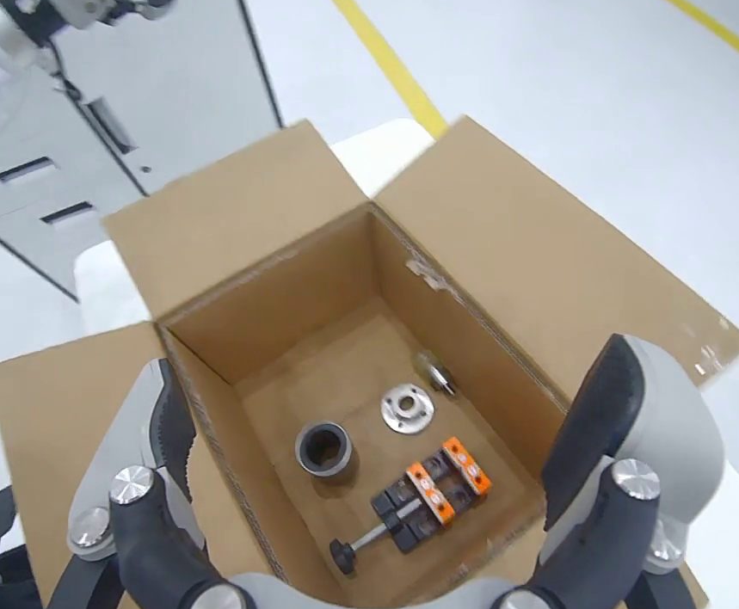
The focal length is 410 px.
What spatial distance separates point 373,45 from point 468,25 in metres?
0.463

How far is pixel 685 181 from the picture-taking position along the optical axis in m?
1.384

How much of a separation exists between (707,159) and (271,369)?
171.3 cm

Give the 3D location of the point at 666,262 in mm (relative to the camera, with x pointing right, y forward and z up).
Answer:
(896, 1237, 115)

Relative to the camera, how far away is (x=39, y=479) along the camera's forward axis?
29.2 cm

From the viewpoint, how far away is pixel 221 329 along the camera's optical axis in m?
0.416

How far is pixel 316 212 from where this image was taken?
40.3cm

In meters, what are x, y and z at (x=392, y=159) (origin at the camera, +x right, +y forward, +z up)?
(0.035, 0.666, 0.220)

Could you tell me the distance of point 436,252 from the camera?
0.363 metres

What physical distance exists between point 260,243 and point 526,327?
0.803 ft

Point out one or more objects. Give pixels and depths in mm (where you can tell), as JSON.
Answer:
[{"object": "metal flange", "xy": [406, 408], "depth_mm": 461}, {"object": "black ring", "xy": [324, 452]}, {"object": "grey cabinet", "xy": [180, 28]}]

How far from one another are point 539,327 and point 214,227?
0.305 meters

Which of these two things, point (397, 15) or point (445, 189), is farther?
point (397, 15)

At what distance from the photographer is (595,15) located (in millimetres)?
1920

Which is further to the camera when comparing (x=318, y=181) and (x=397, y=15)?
(x=397, y=15)

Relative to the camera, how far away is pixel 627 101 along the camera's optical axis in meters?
1.602

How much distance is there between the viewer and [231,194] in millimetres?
420

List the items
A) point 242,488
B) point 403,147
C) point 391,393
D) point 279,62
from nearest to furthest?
1. point 242,488
2. point 391,393
3. point 403,147
4. point 279,62
